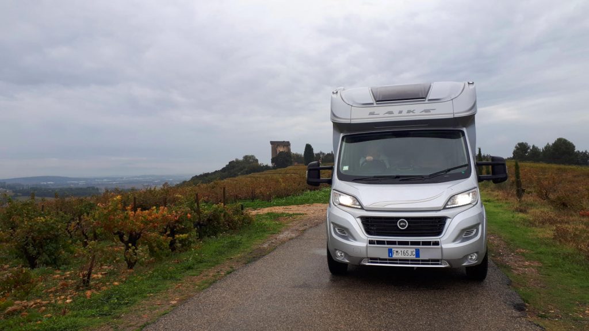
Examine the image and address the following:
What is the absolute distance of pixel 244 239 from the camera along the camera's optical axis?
31.9 ft

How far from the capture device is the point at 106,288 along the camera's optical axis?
5.95 metres

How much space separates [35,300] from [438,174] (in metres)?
5.76

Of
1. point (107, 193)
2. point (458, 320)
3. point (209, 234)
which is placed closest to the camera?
point (458, 320)

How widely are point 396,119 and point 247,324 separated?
350 cm

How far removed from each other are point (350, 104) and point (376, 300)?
2911 millimetres

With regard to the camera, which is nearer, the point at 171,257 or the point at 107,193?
the point at 171,257

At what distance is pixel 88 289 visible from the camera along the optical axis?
5.98m

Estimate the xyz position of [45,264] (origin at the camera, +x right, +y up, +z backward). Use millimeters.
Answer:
(-5349, -2133, -8570)

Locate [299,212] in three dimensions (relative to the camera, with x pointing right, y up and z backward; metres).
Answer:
(0.22, -1.91, -16.23)

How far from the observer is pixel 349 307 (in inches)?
182

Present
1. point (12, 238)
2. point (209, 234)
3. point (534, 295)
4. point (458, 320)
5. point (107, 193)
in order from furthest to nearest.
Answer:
point (107, 193) → point (209, 234) → point (12, 238) → point (534, 295) → point (458, 320)

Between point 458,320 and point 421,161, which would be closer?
point 458,320

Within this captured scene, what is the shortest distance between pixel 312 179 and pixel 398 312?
240 centimetres

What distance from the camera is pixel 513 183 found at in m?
23.4

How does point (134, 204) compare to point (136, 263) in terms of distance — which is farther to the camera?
point (134, 204)

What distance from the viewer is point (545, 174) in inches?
1172

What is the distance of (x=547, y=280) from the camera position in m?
5.84

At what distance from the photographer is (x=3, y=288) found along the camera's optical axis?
16.8 ft

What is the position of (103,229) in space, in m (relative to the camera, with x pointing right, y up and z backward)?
(-3.30, -1.11, -6.88)

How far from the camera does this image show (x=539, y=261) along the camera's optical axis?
7055mm

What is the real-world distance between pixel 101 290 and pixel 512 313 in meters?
5.44

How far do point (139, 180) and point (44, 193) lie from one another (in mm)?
40661
